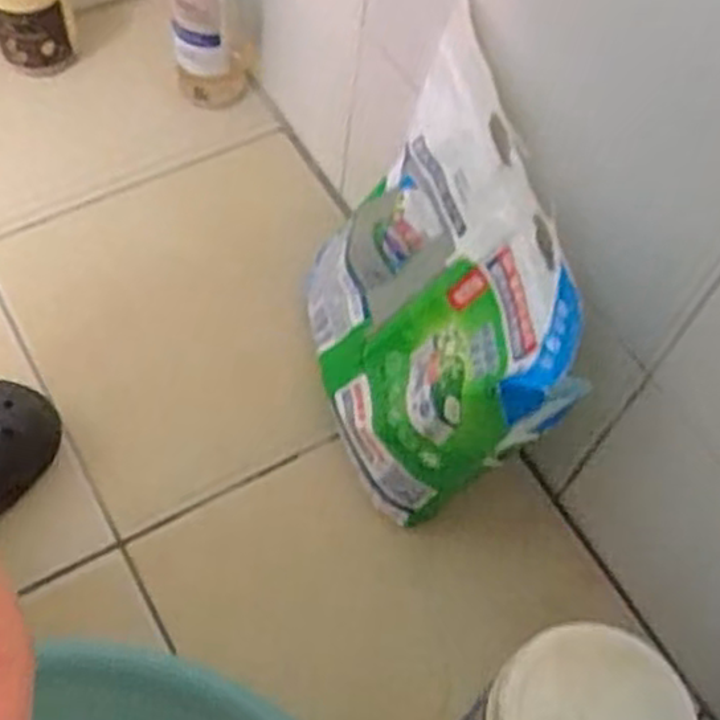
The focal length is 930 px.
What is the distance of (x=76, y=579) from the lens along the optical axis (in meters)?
0.663

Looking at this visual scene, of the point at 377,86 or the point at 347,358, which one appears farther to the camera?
the point at 377,86

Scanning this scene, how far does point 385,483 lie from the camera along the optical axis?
66.7cm

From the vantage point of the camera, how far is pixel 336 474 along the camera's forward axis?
2.337 feet

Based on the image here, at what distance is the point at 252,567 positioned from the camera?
0.684 m

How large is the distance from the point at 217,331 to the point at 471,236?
0.922ft

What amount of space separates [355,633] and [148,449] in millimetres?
218

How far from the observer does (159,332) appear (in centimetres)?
80.2

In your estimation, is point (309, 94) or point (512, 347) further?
point (309, 94)

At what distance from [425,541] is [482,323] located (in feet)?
0.632

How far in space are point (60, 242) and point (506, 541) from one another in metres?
0.478

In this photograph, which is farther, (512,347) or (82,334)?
(82,334)

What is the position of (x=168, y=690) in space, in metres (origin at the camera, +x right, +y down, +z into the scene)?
(-0.104, 0.180, 0.495)

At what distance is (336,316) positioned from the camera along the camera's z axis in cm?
70.8

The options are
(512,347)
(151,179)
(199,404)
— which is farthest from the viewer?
(151,179)

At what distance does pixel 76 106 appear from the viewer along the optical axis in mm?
910

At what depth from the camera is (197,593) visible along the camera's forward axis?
67.5cm

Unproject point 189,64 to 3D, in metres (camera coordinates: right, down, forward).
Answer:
(-0.158, -0.274, 0.868)

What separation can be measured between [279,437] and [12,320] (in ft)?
0.869

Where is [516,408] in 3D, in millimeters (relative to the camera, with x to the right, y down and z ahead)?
(93, 29, 556)

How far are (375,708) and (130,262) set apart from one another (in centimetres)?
44.2

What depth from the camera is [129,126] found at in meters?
0.891

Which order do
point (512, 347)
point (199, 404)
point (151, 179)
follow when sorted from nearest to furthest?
point (512, 347), point (199, 404), point (151, 179)
